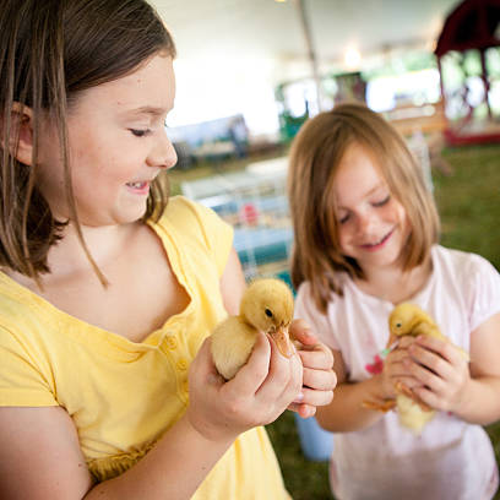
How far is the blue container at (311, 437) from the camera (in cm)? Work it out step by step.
Opposite edges: (311, 417), (320, 461)
True span: about 19.7 cm
Span in pixels = sqrt((320 - 311)^2 + (461 - 417)^2) = 45 px
Focal length: about 480 px
Distance = focal length * true span / span in pixels = 480 * 19.7 / 45 = 210.1 cm
